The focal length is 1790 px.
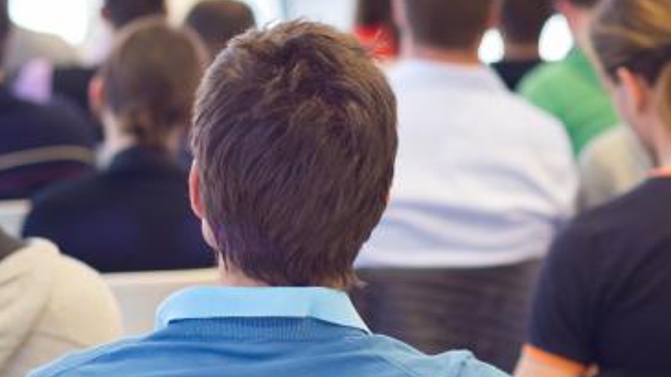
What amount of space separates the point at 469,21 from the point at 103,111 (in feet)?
2.35

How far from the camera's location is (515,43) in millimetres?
4766

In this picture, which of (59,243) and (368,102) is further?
(59,243)

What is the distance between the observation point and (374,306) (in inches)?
128

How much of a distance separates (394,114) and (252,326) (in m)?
0.21

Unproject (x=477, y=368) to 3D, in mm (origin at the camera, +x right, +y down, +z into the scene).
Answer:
(109, 139, 1395)

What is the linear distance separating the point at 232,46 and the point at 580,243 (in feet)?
3.66

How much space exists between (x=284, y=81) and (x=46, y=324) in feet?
2.87

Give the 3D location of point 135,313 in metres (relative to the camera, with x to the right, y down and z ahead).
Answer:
(-0.32, 0.20, 2.88)

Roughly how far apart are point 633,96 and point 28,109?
1.67 m

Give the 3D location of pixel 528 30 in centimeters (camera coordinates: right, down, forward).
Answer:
(51, -42, 474)

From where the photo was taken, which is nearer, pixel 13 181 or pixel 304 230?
pixel 304 230

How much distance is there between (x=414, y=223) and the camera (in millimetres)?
3239

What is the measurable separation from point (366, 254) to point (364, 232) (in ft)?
6.05

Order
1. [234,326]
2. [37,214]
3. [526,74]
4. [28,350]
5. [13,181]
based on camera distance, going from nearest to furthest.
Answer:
[234,326] → [28,350] → [37,214] → [13,181] → [526,74]

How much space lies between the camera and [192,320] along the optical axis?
1385mm

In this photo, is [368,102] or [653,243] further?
[653,243]

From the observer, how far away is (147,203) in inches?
128

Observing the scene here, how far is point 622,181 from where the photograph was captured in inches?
135

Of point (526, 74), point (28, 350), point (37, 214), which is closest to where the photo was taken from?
point (28, 350)

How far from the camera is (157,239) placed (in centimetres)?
324

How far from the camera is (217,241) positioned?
1423mm

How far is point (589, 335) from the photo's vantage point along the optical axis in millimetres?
2438
